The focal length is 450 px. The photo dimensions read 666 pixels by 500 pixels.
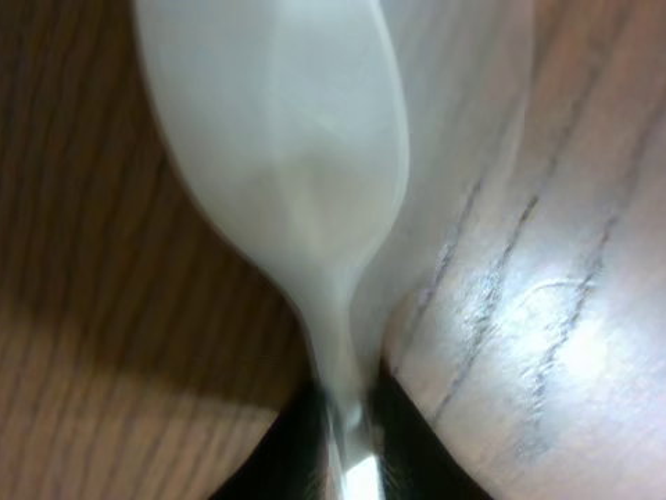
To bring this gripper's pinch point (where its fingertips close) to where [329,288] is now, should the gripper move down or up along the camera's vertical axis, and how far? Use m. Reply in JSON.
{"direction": "up", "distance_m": 0.027}

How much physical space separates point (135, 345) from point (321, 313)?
3.9 cm

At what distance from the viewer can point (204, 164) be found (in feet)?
0.26

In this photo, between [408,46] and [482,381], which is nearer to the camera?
[408,46]

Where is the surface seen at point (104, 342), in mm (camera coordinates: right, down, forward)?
(-47, 19, 93)

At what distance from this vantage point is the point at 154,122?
77 millimetres

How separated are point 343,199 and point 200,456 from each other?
0.07 metres

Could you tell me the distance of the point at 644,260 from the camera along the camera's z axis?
84 millimetres

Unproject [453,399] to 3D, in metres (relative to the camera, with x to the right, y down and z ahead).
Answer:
(0.026, 0.032, 0.096)

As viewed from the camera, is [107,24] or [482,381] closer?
[107,24]

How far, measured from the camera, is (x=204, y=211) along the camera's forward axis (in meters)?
0.08

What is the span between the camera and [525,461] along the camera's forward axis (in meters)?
0.10

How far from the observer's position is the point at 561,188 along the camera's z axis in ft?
0.26

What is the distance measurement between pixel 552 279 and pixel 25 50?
10.1 cm

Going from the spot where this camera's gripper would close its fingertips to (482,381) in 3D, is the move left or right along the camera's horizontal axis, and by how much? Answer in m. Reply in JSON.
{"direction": "right", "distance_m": 0.030}

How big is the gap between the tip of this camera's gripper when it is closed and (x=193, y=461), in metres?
0.04

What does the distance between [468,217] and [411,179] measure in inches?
0.50

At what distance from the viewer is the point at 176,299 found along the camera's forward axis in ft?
0.29

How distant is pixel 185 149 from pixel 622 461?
116 mm

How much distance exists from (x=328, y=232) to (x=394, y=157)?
1.8 cm

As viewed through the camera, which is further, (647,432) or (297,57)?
(647,432)

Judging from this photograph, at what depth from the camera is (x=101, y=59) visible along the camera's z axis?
0.07 meters

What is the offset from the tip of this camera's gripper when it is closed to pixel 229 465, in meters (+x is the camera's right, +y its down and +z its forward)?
(-0.026, 0.015, 0.009)

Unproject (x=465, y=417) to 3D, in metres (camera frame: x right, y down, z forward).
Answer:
(0.029, 0.037, 0.098)

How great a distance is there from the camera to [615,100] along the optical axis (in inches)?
2.90
